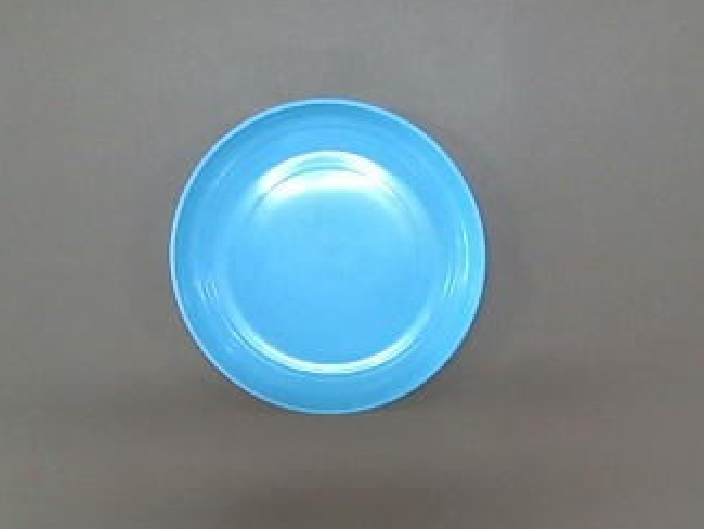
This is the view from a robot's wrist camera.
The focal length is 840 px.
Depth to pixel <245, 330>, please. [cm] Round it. Roughly 55 centimeters from the viewpoint.
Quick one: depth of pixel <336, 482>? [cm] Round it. I'd say 57 centimeters.
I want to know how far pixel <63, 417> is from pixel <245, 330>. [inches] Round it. ~5 inches
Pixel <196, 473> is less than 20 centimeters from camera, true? no
